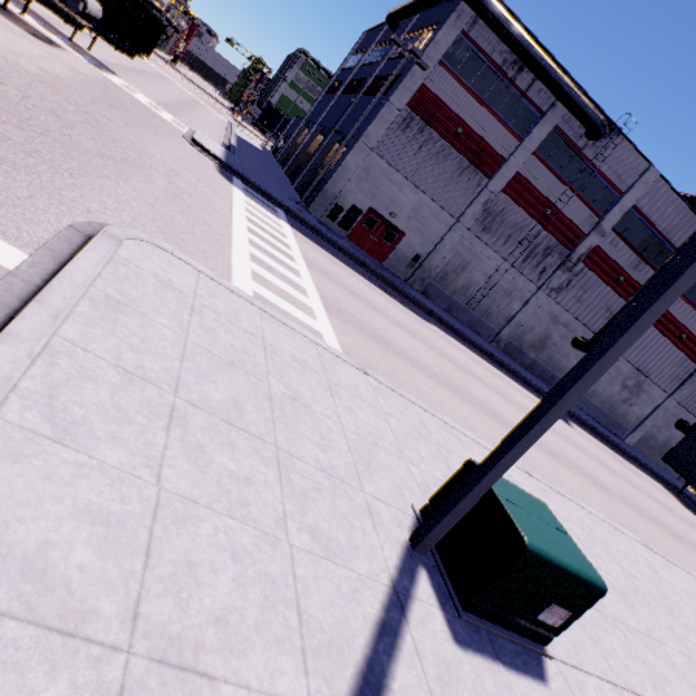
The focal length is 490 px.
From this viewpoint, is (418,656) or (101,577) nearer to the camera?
(101,577)

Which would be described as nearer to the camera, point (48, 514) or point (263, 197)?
point (48, 514)

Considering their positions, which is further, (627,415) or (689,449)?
(627,415)

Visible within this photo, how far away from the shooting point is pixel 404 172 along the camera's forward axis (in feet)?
92.9

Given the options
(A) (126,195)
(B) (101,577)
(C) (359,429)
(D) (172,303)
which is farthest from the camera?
(A) (126,195)

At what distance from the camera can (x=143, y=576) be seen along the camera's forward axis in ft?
10.5

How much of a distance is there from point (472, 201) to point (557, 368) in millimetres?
14973

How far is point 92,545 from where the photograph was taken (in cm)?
311

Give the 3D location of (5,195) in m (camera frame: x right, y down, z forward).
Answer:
(-4.67, -2.09, 6.24)

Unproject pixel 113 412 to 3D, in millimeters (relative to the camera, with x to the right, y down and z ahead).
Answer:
(-1988, 519, 4133)

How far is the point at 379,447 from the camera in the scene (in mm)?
7411

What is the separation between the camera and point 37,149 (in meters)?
8.33

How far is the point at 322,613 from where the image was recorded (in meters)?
4.07

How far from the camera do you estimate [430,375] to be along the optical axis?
49.7ft

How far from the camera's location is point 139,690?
2715mm

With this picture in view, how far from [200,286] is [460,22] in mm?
25182

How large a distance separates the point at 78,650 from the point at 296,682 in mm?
1440

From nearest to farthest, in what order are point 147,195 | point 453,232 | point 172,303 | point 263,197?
point 172,303, point 147,195, point 263,197, point 453,232

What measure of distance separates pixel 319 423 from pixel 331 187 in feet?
76.6

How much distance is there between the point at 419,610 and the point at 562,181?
3140cm

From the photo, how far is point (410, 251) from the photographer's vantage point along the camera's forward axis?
30.8 metres

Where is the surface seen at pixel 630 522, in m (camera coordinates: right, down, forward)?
(8.93, 5.39, 17.21)

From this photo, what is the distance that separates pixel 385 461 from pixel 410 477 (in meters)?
0.46
